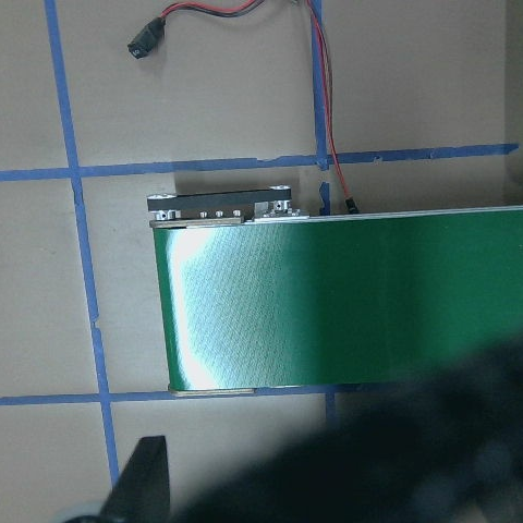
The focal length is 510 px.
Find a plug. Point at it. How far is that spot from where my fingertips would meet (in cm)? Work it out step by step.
Where the fingertips would meet: pixel (316, 444), depth ≈ 16.0 cm
Plug: pixel (145, 43), depth ≈ 44.4 cm
Ahead = object depth − fingertip depth = 44.4 − 16.0 = 28.4 cm
Right of the fingertips ≈ -12.9 cm
Down from the fingertips ≈ -25.2 cm
Distance = √(ahead² + right² + down²) = √(28.4² + (-12.9)² + (-25.2)²) = 40.1 cm
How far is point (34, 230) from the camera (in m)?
0.501
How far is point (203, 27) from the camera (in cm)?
45.8
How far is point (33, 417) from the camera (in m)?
0.545
